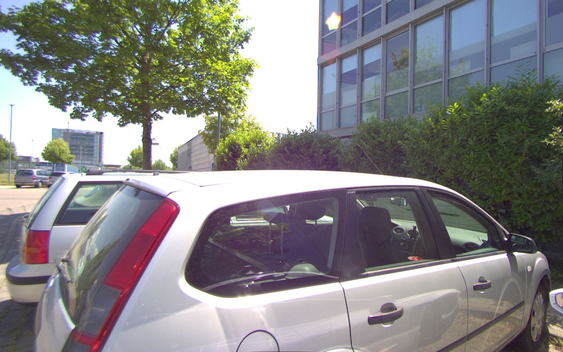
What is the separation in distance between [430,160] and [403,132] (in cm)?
83

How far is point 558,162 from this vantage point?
14.0ft

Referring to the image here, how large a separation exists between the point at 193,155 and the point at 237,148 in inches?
1772

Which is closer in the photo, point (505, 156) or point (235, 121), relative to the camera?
point (505, 156)

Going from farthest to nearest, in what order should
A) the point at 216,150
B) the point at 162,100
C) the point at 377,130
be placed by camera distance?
the point at 216,150 > the point at 162,100 > the point at 377,130

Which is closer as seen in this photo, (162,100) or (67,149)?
(162,100)

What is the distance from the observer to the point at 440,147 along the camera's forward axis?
547 cm

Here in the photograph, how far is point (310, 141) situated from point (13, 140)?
289ft

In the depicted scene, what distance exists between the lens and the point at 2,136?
218ft

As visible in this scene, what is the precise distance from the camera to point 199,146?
50761 mm

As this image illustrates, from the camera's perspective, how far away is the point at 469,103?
5270mm

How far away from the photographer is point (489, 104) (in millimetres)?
5140

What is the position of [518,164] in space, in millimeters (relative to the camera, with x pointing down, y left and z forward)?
(-205, -3714, 4569)

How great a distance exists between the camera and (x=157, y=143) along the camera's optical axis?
1743cm

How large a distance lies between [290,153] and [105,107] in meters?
7.31

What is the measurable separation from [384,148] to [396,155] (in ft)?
1.16

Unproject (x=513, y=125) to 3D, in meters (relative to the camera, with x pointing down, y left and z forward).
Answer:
(-0.82, -3.75, 4.71)

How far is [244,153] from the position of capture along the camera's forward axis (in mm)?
12572

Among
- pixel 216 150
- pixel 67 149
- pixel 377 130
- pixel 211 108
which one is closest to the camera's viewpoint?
pixel 377 130

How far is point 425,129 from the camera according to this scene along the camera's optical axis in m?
5.77

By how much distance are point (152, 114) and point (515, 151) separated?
30.5 ft

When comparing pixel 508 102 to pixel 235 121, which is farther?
pixel 235 121

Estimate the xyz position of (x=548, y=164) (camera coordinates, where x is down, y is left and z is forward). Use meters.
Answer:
(-0.17, -3.54, 3.86)
